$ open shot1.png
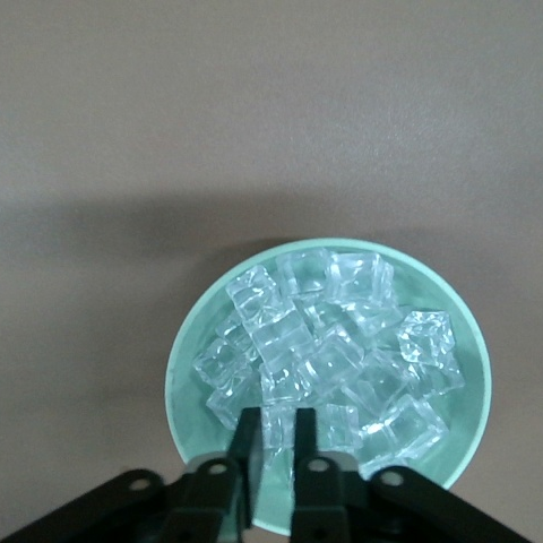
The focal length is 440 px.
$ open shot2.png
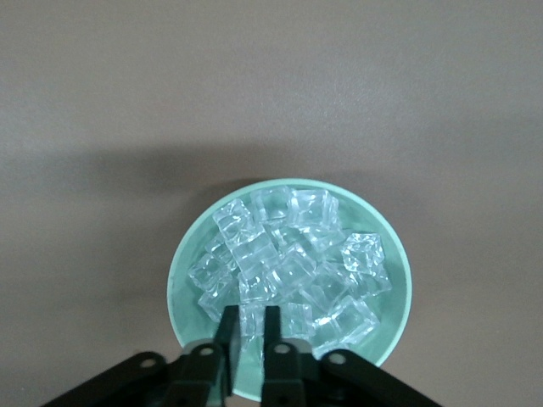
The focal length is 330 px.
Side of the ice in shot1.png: right.
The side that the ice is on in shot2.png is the right.
